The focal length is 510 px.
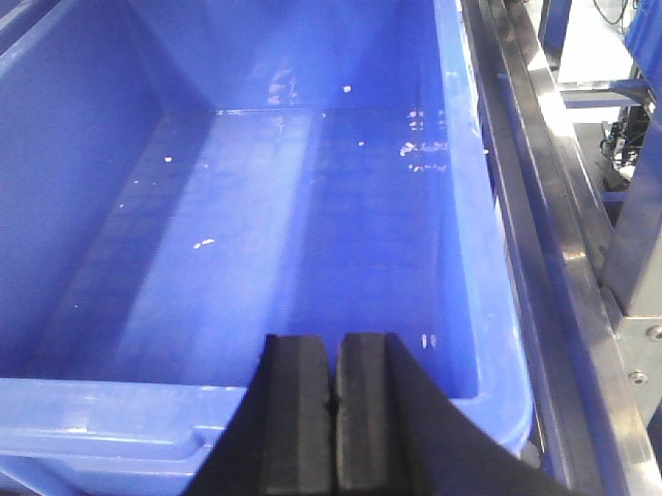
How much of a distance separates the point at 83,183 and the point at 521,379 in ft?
1.413

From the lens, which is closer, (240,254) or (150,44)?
(240,254)

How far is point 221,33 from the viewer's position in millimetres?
565

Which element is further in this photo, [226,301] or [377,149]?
[377,149]

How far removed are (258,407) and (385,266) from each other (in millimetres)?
360

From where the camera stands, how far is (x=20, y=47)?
416mm

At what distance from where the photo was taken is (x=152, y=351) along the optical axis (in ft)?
1.328

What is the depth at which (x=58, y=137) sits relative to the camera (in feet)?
1.471

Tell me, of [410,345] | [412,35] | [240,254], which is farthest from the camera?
[412,35]

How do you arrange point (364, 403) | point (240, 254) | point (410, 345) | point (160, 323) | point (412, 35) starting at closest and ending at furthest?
point (364, 403) < point (410, 345) < point (160, 323) < point (240, 254) < point (412, 35)

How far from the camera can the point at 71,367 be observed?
402 mm

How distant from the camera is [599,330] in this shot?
0.361 meters

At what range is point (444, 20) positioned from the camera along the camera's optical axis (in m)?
0.380

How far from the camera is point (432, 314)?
0.400 meters

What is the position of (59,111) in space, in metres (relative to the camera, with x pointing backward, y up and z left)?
(-0.449, 0.104, 0.234)

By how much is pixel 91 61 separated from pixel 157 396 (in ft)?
1.351

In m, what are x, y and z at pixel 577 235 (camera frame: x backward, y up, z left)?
(-0.430, -0.004, -0.206)

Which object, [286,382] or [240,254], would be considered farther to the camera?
[240,254]

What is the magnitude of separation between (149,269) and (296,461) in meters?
0.421

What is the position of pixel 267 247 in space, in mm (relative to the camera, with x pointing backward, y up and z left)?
(-471, -16, 58)

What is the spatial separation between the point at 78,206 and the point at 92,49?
0.154 m

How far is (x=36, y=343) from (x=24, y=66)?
0.221 metres

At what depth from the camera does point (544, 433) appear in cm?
38.5
